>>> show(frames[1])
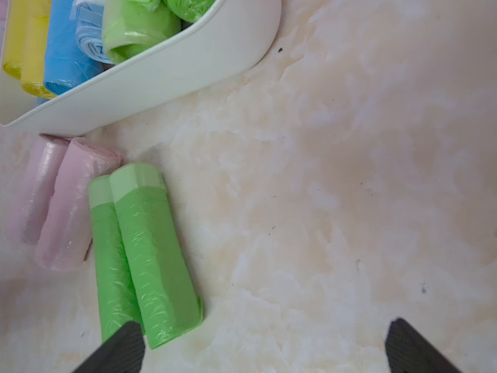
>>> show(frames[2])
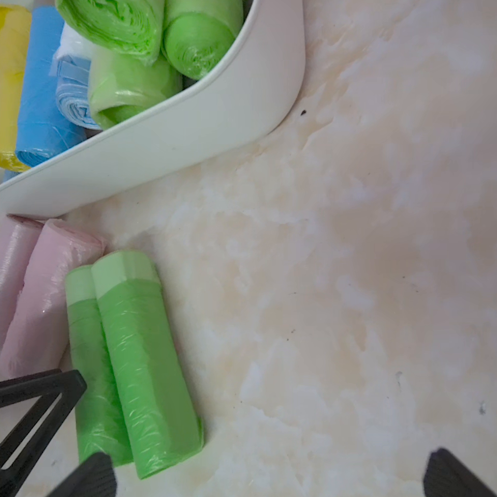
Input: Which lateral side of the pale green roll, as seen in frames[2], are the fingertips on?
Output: right
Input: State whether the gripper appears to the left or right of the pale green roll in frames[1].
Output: right
